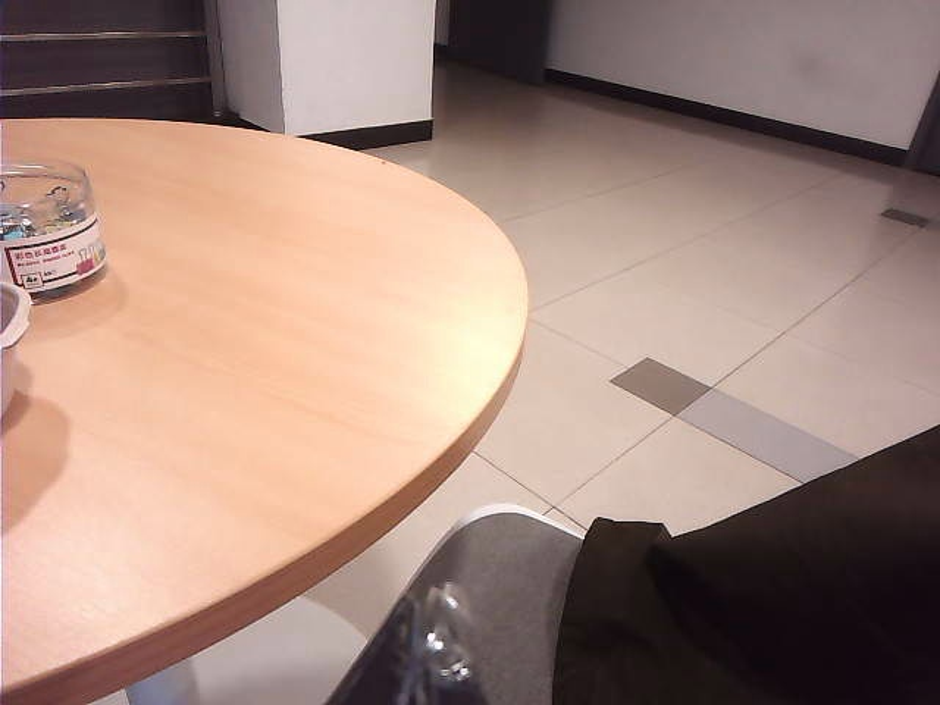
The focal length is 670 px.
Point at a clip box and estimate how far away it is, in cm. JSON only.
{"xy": [47, 226], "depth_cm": 42.3}
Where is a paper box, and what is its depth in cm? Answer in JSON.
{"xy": [8, 345], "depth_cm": 30.3}
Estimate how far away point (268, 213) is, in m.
0.605
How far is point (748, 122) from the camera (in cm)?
443.9
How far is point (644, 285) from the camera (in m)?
2.264
